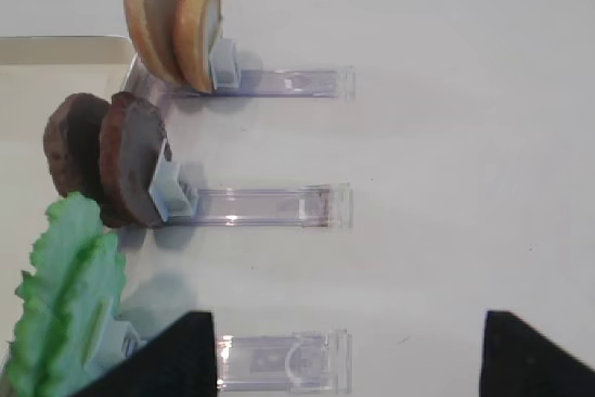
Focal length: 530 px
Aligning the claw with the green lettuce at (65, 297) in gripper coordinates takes 0.13 m to the left and 0.05 m down.
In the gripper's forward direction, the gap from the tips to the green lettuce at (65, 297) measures 0.12 m.
